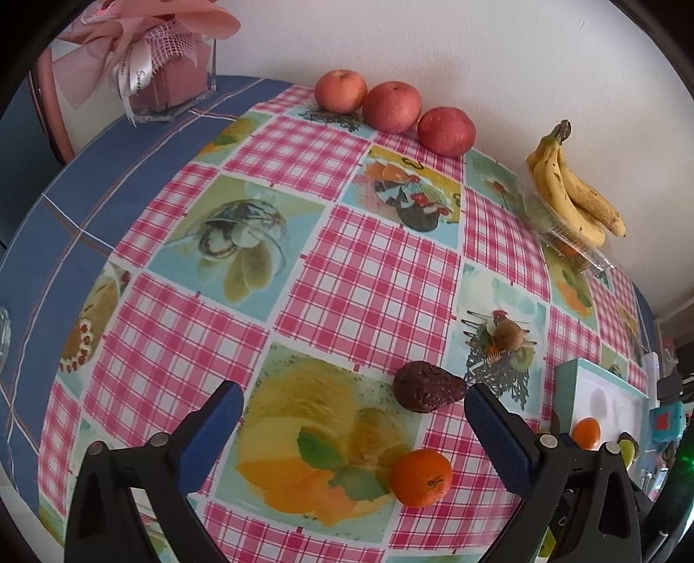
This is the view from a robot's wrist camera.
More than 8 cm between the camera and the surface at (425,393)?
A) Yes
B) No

A)

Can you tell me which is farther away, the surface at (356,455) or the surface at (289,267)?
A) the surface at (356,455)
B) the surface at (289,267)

B)

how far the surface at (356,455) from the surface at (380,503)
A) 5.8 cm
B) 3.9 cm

B)

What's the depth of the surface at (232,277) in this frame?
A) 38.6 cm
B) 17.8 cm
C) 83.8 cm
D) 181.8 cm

B)

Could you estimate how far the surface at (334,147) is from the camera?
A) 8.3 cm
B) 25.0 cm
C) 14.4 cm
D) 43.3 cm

B)

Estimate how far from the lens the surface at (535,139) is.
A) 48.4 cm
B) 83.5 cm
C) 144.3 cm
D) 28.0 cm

D)

